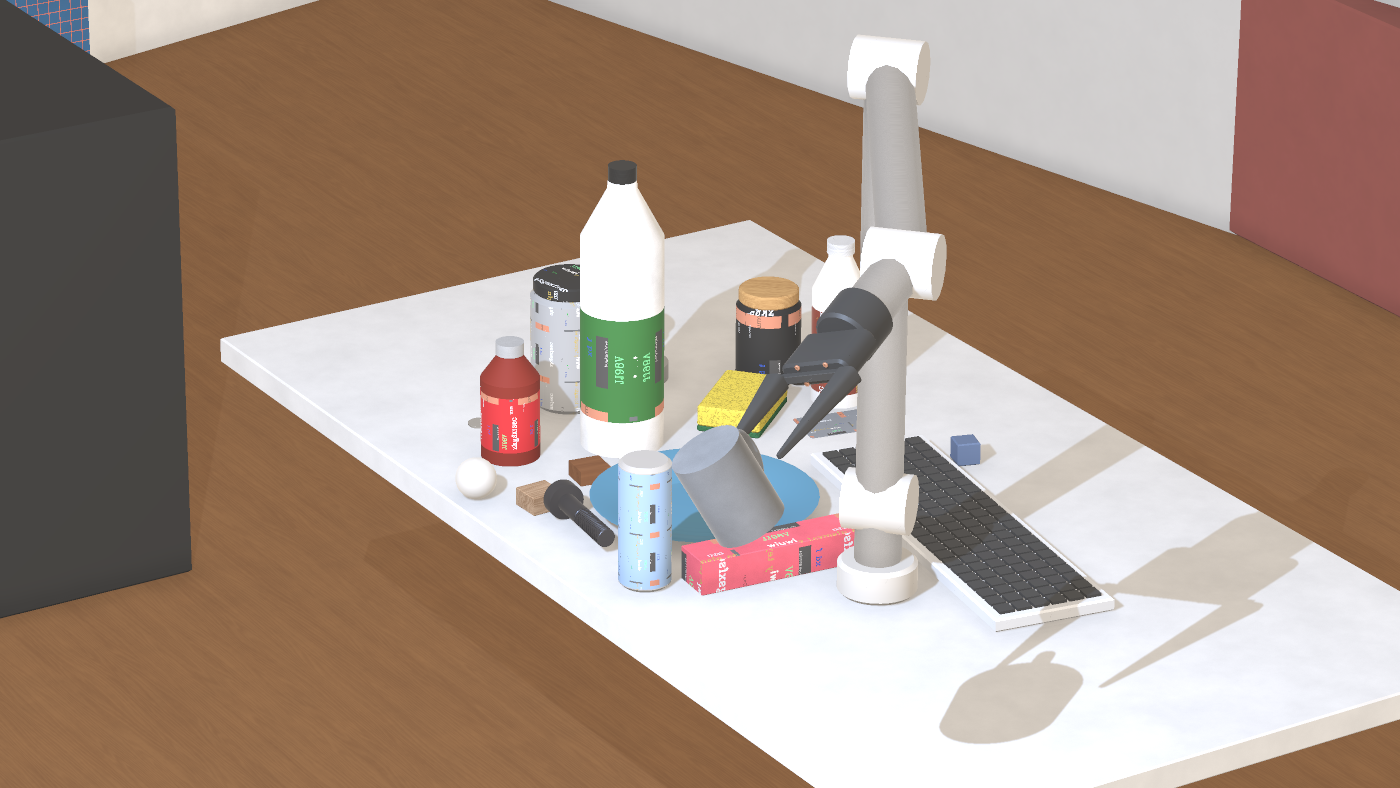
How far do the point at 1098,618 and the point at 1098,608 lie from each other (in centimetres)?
1.2

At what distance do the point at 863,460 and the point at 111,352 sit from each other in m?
2.042

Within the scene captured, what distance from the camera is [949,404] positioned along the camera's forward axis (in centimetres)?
543.4

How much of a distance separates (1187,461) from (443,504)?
7.562 feet

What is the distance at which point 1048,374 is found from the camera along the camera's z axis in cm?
759.2

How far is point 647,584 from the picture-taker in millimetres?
4989

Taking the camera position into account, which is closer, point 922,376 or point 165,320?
point 922,376

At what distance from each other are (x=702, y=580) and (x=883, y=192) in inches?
20.95

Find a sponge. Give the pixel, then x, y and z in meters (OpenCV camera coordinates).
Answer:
[734,402], at (0.037, 0.009, 5.362)

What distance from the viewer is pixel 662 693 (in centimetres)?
660.2

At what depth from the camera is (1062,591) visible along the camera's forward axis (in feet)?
16.299

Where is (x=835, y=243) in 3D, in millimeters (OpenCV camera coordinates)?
(144, -160, 5369)

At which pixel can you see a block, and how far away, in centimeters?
(587,469), 522.9 centimeters

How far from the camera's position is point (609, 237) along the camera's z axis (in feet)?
17.087

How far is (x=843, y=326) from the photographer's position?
451.4cm

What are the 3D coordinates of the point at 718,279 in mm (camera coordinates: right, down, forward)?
(21, -130, 5760)

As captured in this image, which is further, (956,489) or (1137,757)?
(956,489)

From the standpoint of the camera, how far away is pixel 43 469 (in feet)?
22.132
